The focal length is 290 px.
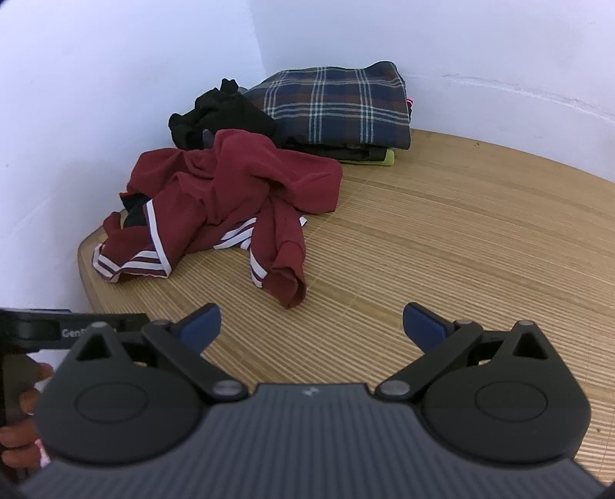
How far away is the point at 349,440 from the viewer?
4.6 centimetres

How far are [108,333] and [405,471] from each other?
0.093 m

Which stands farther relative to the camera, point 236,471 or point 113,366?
point 113,366

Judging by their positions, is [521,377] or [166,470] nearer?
[166,470]

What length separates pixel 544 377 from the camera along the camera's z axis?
0.173 feet

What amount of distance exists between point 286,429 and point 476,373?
4.8cm

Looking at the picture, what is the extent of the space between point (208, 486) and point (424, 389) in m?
0.053

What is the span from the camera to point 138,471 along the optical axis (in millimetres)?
33

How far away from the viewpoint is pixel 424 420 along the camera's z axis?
0.050 metres

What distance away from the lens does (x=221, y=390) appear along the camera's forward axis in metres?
0.060

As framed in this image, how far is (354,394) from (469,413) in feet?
0.087

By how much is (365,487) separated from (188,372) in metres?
0.052

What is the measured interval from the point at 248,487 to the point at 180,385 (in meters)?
0.033

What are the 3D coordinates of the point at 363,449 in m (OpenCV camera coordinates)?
(0.009, 0.033, 0.043)

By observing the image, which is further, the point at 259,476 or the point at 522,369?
the point at 522,369

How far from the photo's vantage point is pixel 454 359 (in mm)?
72

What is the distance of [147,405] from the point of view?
5.0cm

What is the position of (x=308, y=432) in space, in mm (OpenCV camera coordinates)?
(-1, 32, 48)

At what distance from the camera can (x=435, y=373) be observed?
0.218 ft

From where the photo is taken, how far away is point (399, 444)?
4.4cm

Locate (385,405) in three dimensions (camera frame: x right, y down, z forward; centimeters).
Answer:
(1.5, 3.0, 5.5)
